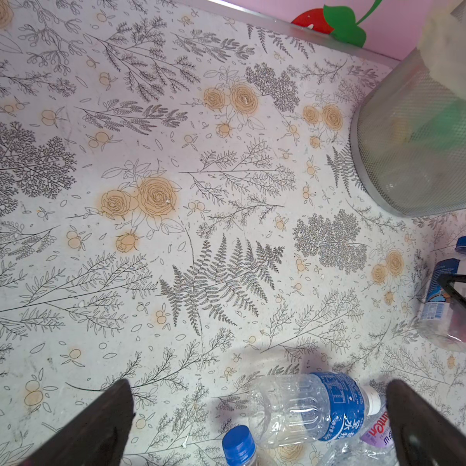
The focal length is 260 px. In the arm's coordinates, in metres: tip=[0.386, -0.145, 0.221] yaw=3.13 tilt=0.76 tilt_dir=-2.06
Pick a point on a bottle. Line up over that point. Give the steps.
Bottle: at (305, 408)
Going straight down, the gripper lands at: (187, 327)
Error right in the image ≈ 0.112 m
Error up in the image ≈ -0.074 m
Image right, in the arm's axes = (cos(yaw), sin(yaw)) = (cos(3.13), sin(3.13)) = (-1.000, 0.012)
Image up, in the arm's axes = (-sin(yaw), cos(yaw)) = (-0.012, -1.000)
Move = error right × image right + error up × image up = 0.112 × (-1.000, 0.012) + (-0.074) × (-0.012, -1.000) = (-0.111, 0.075) m
Target = tip + move = (0.386, -0.145) + (-0.111, 0.075) = (0.275, -0.070) m
Distance to move = √((-0.111)² + 0.075²) = 0.134 m
Already lined up (within 0.02 m)? 0.134 ≥ 0.02, so no
